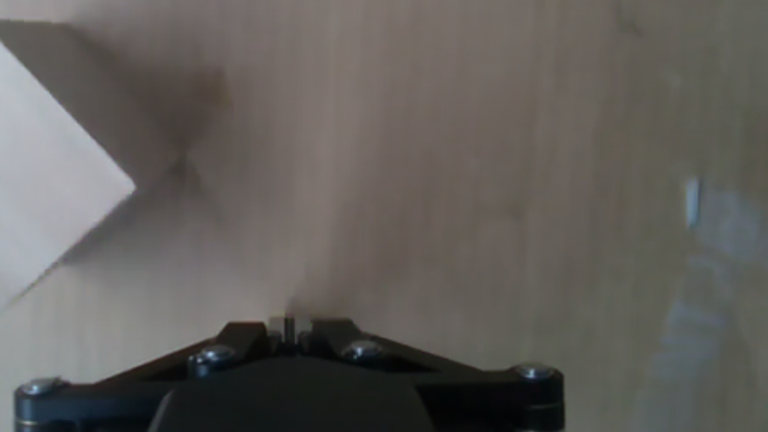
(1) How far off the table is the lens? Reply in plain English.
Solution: The lens's height over the table is 255 mm.
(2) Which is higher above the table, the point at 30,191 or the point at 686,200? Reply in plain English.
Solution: The one that's higher is the point at 30,191.
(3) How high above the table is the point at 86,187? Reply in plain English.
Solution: Relative to the table, the height of the point at 86,187 is 61 mm.
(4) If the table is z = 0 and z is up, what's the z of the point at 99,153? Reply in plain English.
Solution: Relative to the table, the height of the point at 99,153 is 61 mm.
